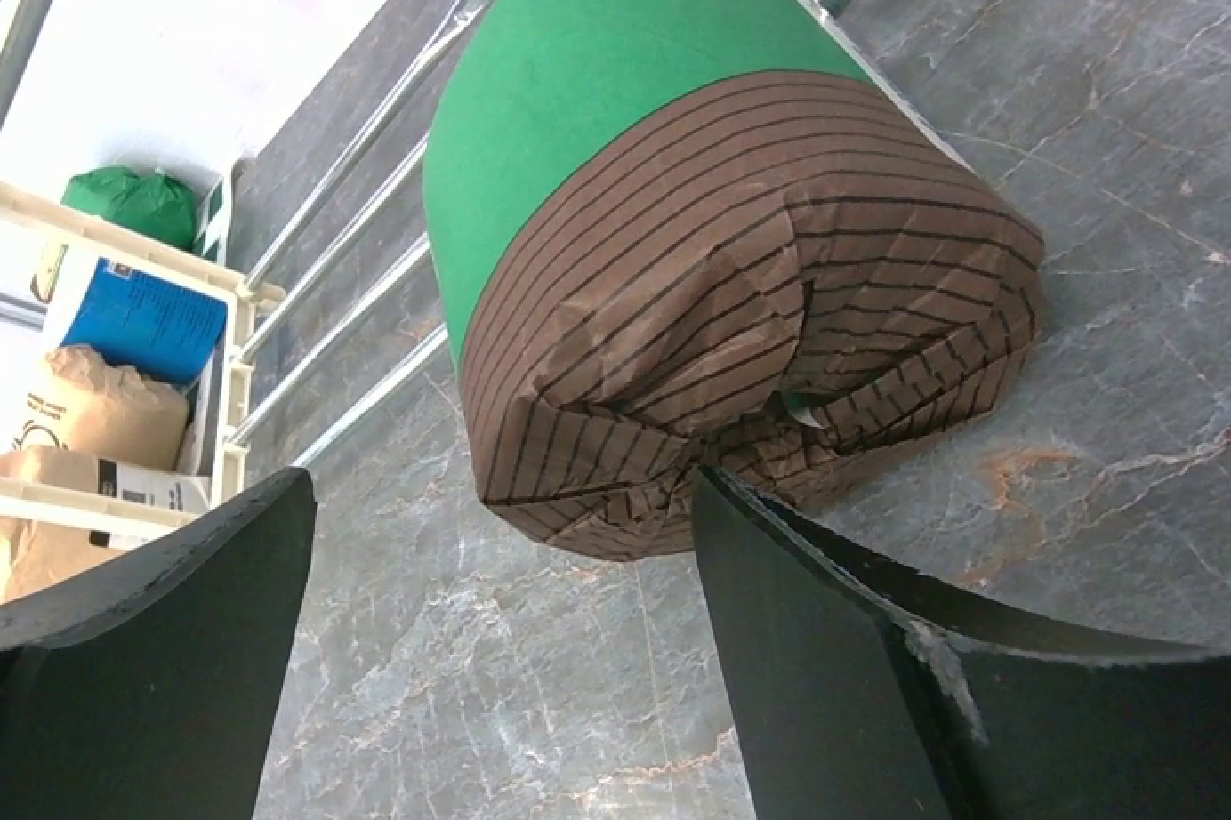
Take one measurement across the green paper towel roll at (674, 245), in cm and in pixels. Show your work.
Real span ≈ 10.6 cm
Edge pixels: (440, 289), (989, 188)
Apparent span = √((989 - 440)² + (289 - 188)²) = 558 px
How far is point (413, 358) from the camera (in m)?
0.366
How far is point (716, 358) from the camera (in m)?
0.124
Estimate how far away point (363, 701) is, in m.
0.320
